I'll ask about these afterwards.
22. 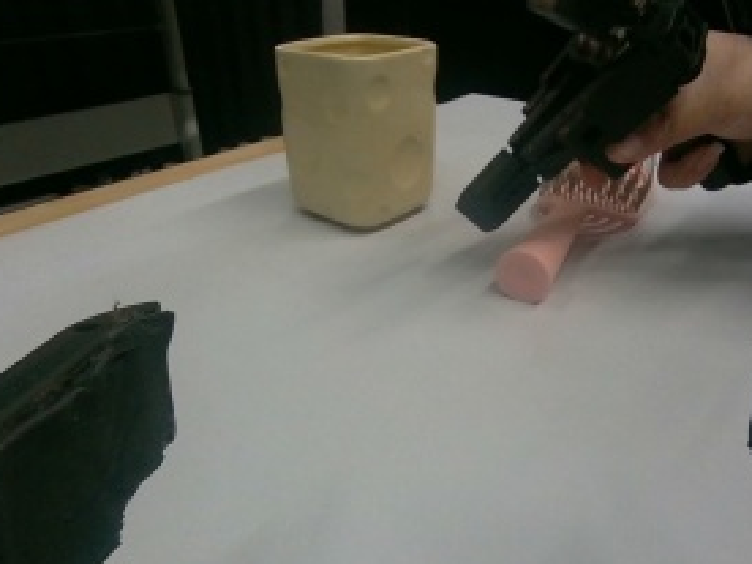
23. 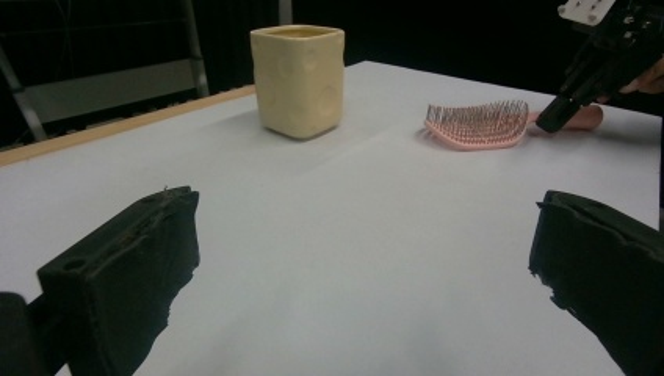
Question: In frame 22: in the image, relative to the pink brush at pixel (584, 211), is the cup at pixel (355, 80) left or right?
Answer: Left

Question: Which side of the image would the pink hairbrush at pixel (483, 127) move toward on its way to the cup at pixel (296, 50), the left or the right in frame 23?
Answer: Left

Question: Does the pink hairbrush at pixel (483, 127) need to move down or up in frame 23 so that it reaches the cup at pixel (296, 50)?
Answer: Up

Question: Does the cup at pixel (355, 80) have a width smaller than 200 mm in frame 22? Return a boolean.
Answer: True

